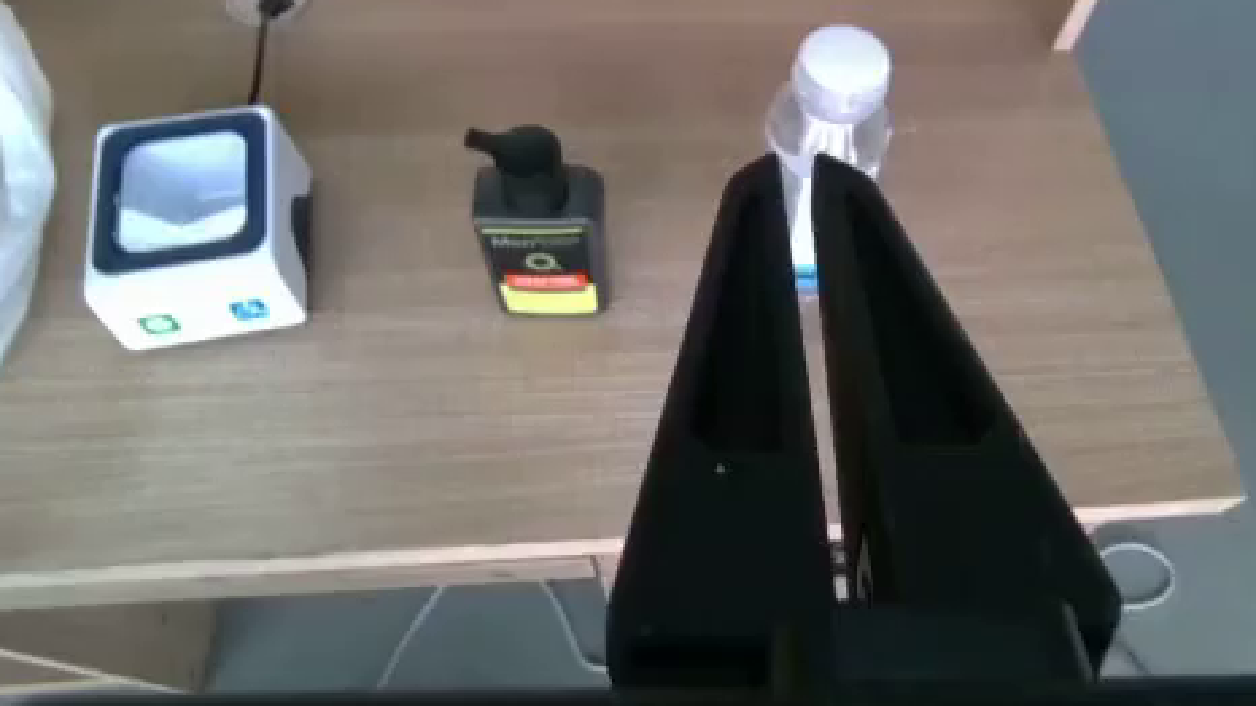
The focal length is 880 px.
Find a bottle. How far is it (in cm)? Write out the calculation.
Pixel: (570, 276)
Opposite edges: (474, 225), (601, 218)
Apparent size = sqrt((601 - 474)**2 + (225 - 218)**2) = 127 px
Physical size ~ 6.2 cm
Distance from the camera = focal length * physical size / apparent size = 880 * 6.2 / 127 = 43.0 cm
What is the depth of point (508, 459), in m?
0.470
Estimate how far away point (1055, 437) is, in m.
0.500
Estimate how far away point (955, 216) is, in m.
0.582
